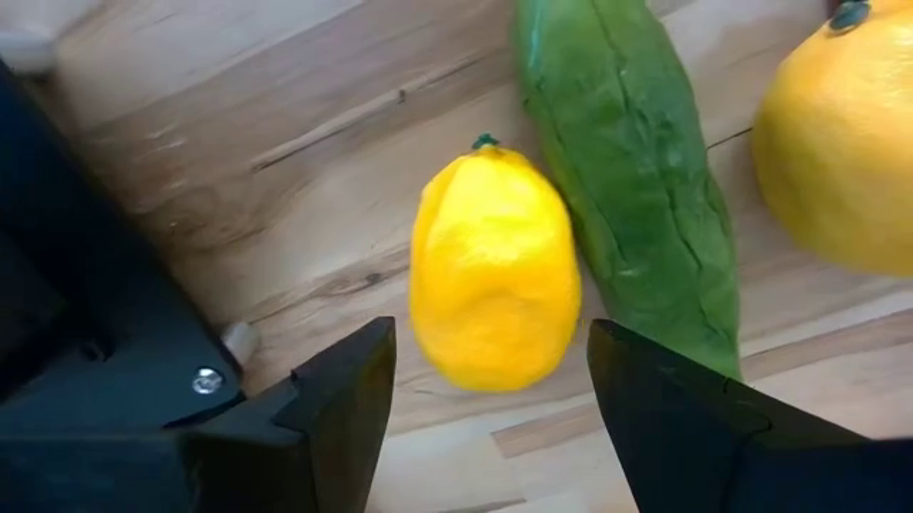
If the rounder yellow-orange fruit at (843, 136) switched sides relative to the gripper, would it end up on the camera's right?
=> no
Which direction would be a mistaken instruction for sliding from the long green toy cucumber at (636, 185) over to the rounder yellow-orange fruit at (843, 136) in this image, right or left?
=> left
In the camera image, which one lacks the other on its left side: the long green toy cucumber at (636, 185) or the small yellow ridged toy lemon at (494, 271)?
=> the small yellow ridged toy lemon
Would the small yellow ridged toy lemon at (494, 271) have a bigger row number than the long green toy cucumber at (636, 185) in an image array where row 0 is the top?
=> yes
